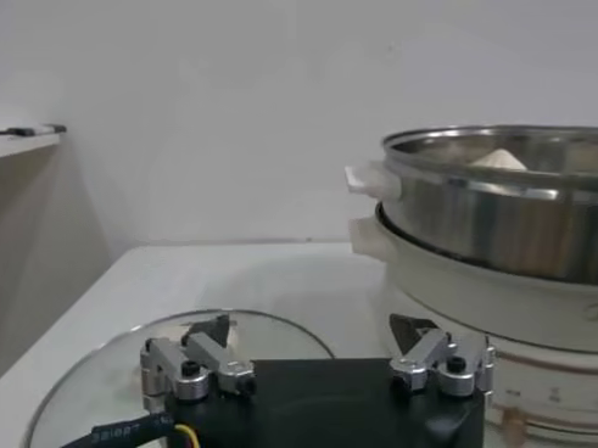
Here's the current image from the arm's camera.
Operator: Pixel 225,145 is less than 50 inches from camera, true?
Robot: Yes.
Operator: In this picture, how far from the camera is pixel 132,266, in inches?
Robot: 25.6 inches.
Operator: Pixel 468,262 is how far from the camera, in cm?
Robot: 29.8 centimeters.
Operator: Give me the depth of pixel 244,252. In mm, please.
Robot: 688 millimeters.
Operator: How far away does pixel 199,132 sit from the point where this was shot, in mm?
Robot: 661 millimeters.
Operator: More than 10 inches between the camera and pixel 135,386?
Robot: Yes.
